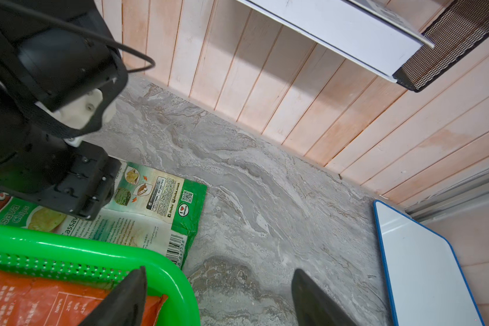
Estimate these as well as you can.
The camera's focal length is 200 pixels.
The bright green basket located at x=17, y=250 lies roughly 19.7 centimeters from the fingertips.
